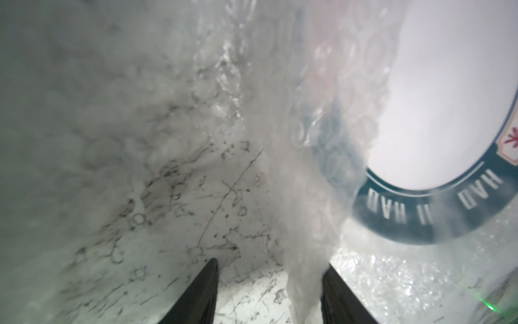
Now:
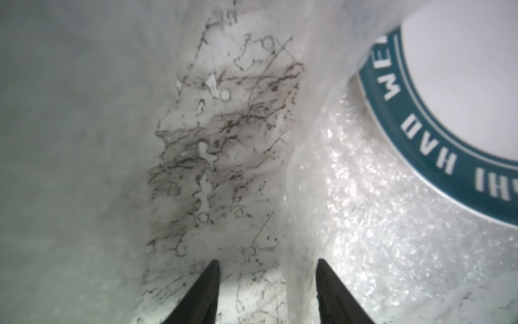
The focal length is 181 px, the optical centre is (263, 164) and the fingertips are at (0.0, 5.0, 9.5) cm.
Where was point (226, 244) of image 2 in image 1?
[169, 246]
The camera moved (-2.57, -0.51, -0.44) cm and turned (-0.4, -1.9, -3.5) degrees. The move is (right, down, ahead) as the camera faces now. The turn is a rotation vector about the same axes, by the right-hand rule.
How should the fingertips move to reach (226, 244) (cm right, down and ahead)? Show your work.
Match in image 1: (169, 246)
Lens distortion: small
Corrected for the turn = (169, 246) rotated by (0.4, 1.9, 3.5) degrees = (172, 238)
Shift in x = 172 - 226 = -54 px
Pixels from centre = 172 - 263 = -91 px
Depth = (focal length · move right - pixels from centre · move ahead) / shift = (181 · (-2.57) - (-91) · (-0.44)) / (-54) = (-465.17 - 40.04) / (-54) = -505.21 / (-54) = 9.4 cm
Right of the camera ≈ -1.9 cm
Down from the camera ≈ 3.9 cm
From the fingertips = (right, down, depth) - fingertips = (-1.9, 3.9, 9.4) - (0.0, 5.0, 9.5) = (-1.9, -1.1, -0.1) cm
Between the fingers? maybe
